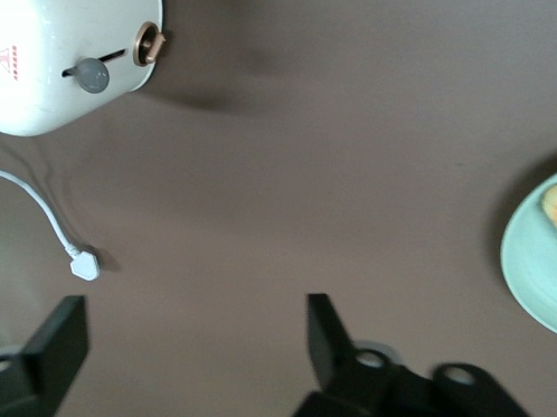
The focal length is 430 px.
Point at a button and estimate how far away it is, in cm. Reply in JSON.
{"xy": [93, 75], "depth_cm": 28.6}
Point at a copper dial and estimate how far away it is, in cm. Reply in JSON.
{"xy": [149, 47], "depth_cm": 37.4}
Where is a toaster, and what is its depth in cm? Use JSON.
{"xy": [21, 15], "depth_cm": 26.4}
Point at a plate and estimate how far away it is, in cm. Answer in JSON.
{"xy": [547, 272], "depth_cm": 36.9}
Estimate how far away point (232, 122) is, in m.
0.426
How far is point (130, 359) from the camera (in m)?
0.638
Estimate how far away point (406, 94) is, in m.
0.360
